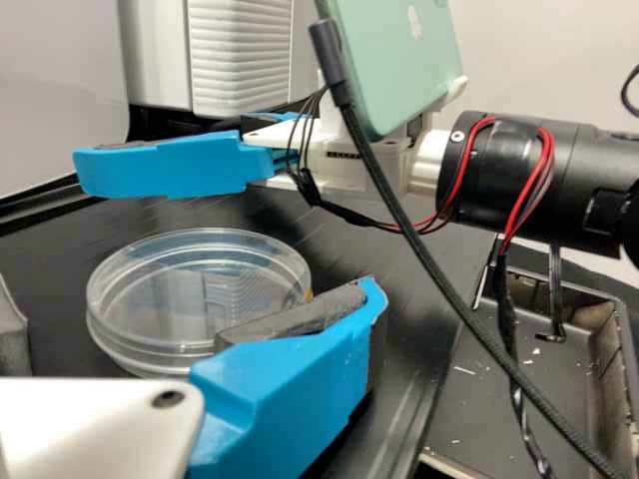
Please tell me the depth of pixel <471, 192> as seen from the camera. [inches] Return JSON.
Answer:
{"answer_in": 7.6}
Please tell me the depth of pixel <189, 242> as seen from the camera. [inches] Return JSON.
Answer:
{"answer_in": 8.8}
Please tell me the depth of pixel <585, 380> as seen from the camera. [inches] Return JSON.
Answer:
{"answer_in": 15.1}
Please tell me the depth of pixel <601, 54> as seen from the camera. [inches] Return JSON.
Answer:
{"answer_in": 18.7}
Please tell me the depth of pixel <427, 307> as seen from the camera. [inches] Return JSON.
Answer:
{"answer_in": 8.7}
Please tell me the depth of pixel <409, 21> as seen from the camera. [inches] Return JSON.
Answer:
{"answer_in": 7.3}
